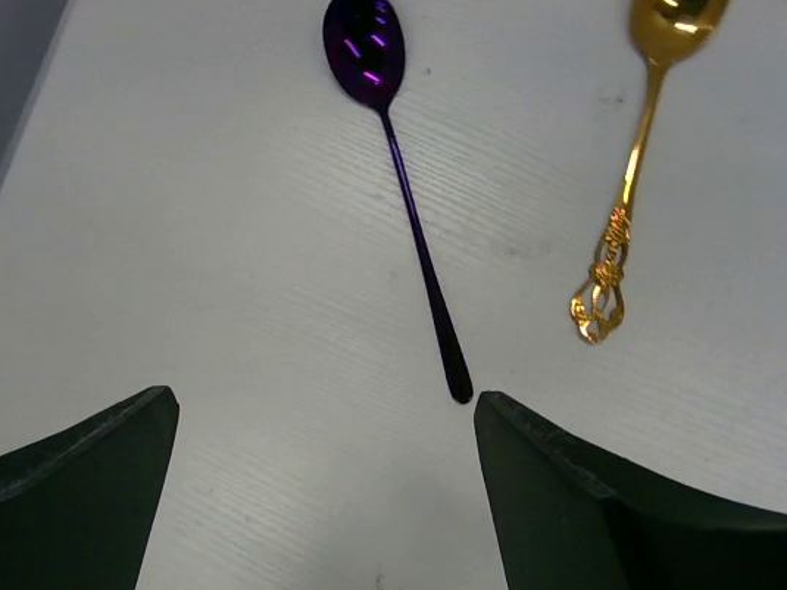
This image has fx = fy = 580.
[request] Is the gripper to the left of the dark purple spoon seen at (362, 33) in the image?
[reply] Yes
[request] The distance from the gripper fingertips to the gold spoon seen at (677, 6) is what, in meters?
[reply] Around 0.255 m
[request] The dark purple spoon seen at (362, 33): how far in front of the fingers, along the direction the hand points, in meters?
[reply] Around 0.202 m
